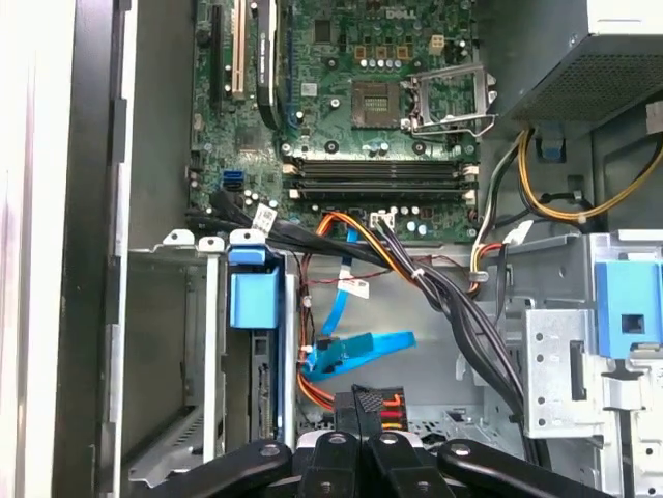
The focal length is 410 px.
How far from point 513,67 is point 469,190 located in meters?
0.09

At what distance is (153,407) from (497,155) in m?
0.34

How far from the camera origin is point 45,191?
1.199 ft

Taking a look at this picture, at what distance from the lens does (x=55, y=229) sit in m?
0.36

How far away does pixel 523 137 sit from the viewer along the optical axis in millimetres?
338

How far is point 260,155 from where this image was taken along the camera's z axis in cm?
35.0

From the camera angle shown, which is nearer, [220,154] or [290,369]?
[290,369]

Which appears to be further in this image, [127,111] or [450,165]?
[450,165]

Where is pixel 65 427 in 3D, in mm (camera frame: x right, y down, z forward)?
(-117, 77, 180)

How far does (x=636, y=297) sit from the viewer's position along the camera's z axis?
0.19 meters

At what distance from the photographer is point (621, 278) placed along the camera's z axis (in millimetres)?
190

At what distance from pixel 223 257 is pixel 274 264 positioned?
0.03m

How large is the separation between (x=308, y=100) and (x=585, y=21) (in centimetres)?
20.8

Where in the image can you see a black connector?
[393, 392]

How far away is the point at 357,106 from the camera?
0.35 metres

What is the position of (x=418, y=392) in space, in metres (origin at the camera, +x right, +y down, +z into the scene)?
(0.077, 0.120, 0.353)

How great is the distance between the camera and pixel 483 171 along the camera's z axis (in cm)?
35.9

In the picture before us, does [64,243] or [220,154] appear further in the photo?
[220,154]

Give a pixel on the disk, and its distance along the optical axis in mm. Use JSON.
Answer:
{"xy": [255, 301], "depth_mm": 201}
